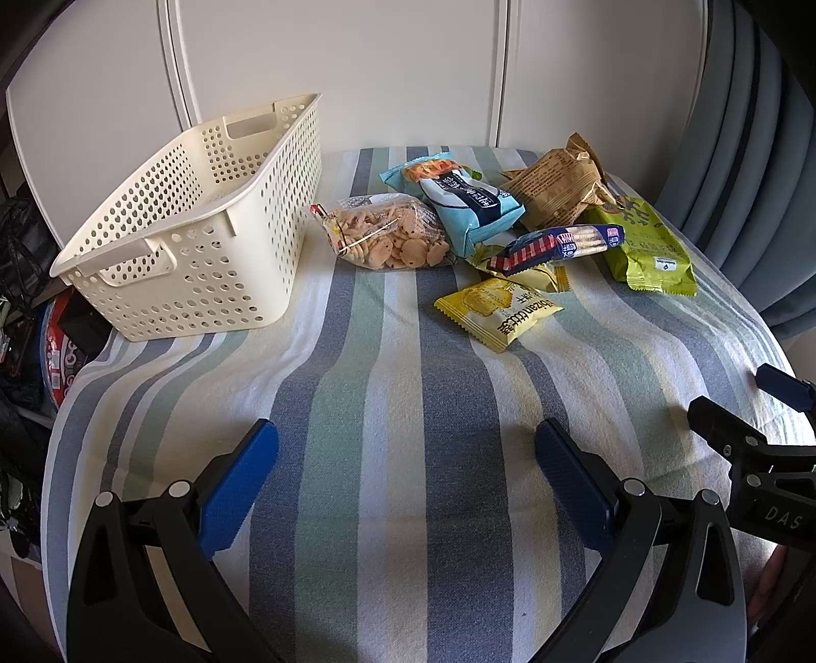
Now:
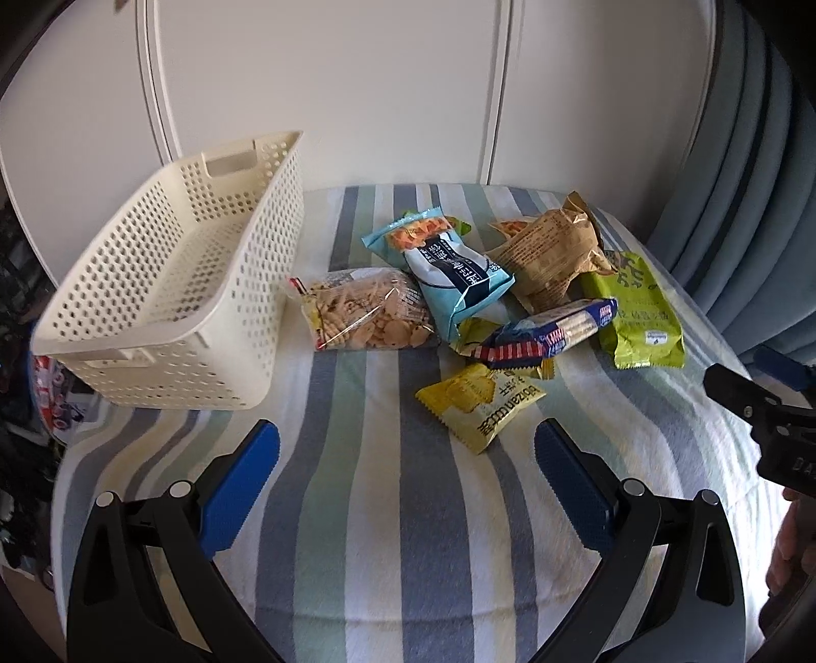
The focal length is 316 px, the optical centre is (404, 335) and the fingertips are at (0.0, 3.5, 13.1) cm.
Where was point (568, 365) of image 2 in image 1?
[582, 288]
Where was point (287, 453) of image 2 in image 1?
[302, 359]
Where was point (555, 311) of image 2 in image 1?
[564, 226]
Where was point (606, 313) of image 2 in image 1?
[613, 234]
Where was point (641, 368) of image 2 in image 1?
[654, 294]
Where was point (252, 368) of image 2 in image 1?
[272, 278]
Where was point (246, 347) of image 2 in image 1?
[268, 251]
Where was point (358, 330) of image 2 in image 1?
[377, 245]
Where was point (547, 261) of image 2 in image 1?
[555, 193]
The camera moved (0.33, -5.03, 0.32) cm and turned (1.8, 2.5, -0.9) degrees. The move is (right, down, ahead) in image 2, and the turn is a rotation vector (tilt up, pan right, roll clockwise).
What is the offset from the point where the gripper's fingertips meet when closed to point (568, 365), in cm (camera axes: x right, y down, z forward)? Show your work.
Same point in image 1: (582, 288)
Lens distortion: too large to triangulate
Depth by eye: about 22.3 cm
Right of the camera: about 12.9 cm
Down from the camera: about 2.4 cm
Offset = (right, down, depth) - fingertips = (12.9, 2.4, 22.3) - (0.0, 3.5, 13.1) = (12.9, -1.1, 9.2) cm
Between the fingers? no
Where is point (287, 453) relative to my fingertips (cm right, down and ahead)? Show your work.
Same point in image 1: (302, 359)
Lens distortion: too large to triangulate
Depth by eye: about 16.3 cm
Right of the camera: about -6.7 cm
Down from the camera: about 6.8 cm
Offset = (right, down, depth) - fingertips = (-6.7, 6.8, 16.3) - (0.0, 3.5, 13.1) = (-6.7, 3.3, 3.2) cm
Between the fingers? no
